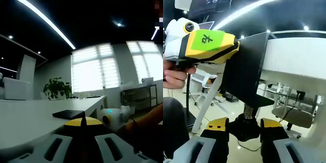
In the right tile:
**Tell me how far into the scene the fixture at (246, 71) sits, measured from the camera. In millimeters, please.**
It's roughly 63 millimeters from the lens.

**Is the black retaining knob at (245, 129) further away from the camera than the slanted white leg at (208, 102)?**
No.

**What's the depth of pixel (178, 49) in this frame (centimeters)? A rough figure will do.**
I'd say 7 centimeters.

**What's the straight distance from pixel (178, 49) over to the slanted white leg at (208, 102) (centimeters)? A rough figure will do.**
My estimate is 67 centimeters.

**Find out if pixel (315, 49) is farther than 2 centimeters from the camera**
Yes.

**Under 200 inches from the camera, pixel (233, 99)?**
Yes.

